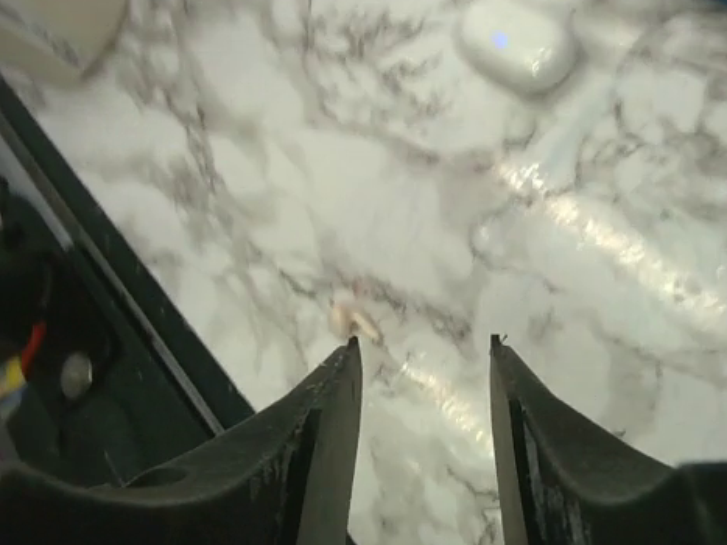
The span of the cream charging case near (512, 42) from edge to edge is 0.04m.
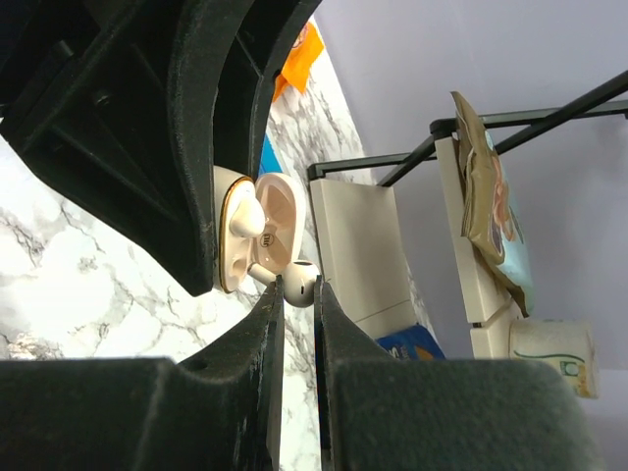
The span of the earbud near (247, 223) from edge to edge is 0.01m.
